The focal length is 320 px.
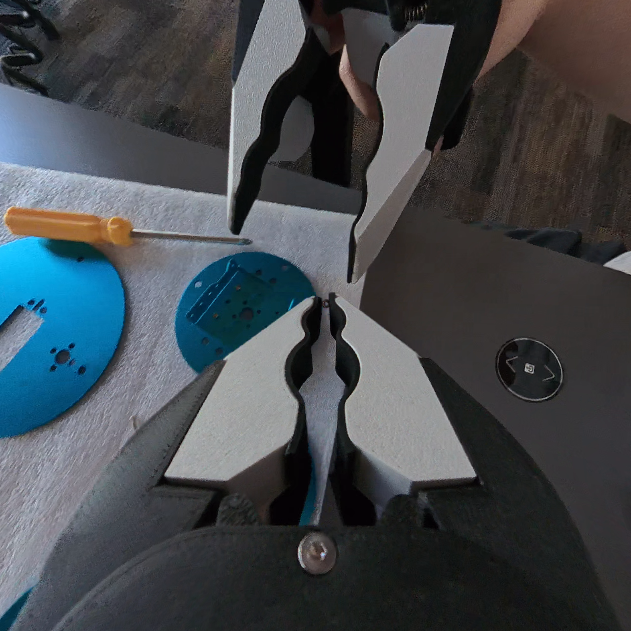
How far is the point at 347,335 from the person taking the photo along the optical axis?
0.345 ft

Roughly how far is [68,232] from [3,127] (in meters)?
0.14

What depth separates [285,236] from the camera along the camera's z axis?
0.20 metres

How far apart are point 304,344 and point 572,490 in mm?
153

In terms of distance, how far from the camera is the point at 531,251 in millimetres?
191

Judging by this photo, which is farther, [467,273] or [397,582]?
[467,273]

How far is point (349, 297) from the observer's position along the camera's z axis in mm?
186

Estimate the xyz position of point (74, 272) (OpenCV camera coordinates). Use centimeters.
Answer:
(-14.5, -2.5, 20.2)

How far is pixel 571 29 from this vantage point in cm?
17.4

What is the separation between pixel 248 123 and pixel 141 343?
128 mm

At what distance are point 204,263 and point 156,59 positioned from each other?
5.259 feet

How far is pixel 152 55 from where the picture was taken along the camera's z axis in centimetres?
135.1

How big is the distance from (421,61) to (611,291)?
162mm

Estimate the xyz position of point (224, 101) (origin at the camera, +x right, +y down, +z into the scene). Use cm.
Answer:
(-33.4, -79.1, 124.9)

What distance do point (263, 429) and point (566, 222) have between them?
124.7 centimetres

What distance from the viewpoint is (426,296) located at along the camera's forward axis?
0.608 ft

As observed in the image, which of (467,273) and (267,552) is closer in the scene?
(267,552)

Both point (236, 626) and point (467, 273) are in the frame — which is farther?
point (467, 273)

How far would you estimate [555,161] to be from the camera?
1.07m

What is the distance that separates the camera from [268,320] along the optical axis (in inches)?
7.06

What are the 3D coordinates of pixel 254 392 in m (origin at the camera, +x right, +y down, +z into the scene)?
(-0.016, 0.021, 0.084)
